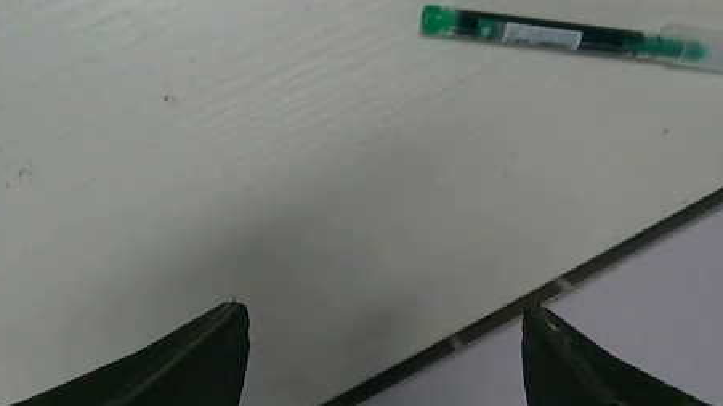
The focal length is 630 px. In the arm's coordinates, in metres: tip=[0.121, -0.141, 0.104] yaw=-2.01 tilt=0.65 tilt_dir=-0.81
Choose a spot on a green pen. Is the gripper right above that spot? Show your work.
Green pen: at (585, 37)
Spot straight below the gripper: (325, 223)
Error right in the picture ≈ 0.096 m
Error up in the picture ≈ 0.067 m
Picture right, in the arm's axes = (cos(yaw), sin(yaw)) = (cos(-2.01), sin(-2.01)) = (-0.425, -0.905)
Picture up, in the arm's axes = (-sin(yaw), cos(yaw)) = (0.905, -0.425)
Move = error right × picture right + error up × picture up = 0.096 × (-0.425, -0.905) + 0.067 × (0.905, -0.425) = (0.020, -0.115) m
New position = tip + move = (0.121, -0.141) + (0.020, -0.115) = (0.141, -0.256) m
Length of the move = √(0.020² + (-0.115)²) = 0.117 m
Lined up (within 0.02 m)? 0.117 ≥ 0.02, so no
